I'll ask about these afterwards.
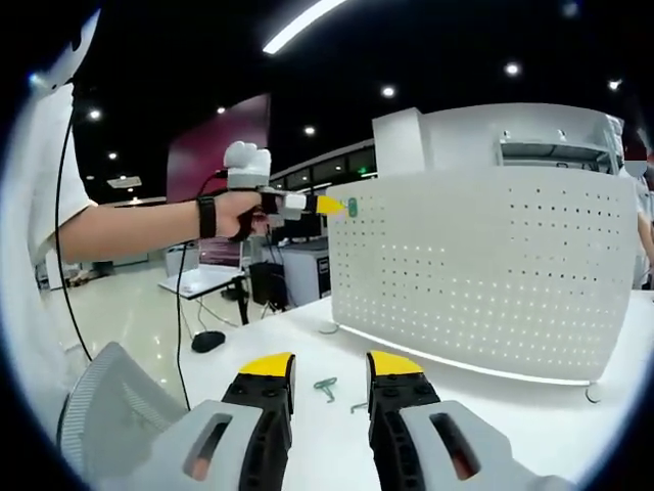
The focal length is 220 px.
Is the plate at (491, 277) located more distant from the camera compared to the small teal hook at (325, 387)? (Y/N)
N.

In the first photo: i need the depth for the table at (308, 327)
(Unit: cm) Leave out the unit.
58

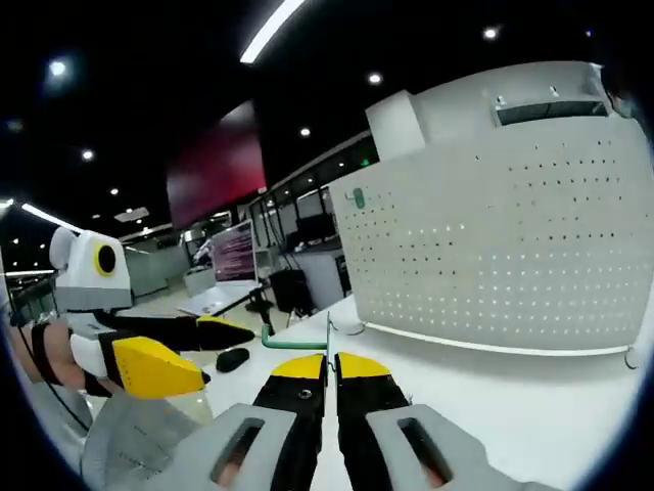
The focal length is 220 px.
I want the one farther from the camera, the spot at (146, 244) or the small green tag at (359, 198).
spot at (146, 244)

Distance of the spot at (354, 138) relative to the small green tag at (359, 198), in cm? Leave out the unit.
382

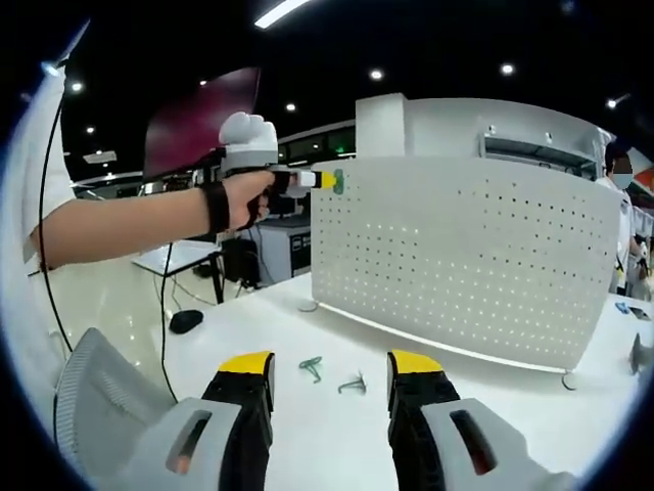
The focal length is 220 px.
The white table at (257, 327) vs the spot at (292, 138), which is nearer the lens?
white table at (257, 327)

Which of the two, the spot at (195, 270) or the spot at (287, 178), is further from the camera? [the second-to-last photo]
spot at (287, 178)

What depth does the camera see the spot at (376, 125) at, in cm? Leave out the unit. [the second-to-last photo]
257

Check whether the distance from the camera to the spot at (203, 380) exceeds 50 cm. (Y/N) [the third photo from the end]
N.

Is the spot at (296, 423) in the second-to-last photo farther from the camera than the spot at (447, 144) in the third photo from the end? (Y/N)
N.

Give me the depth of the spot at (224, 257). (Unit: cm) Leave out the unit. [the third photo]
265

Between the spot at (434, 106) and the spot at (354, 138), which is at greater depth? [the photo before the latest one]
spot at (354, 138)

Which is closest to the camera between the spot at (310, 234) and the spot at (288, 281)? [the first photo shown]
spot at (288, 281)

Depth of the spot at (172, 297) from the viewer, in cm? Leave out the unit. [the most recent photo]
209

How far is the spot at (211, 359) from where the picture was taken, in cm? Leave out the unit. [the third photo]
33

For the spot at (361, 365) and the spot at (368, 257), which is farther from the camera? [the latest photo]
spot at (368, 257)

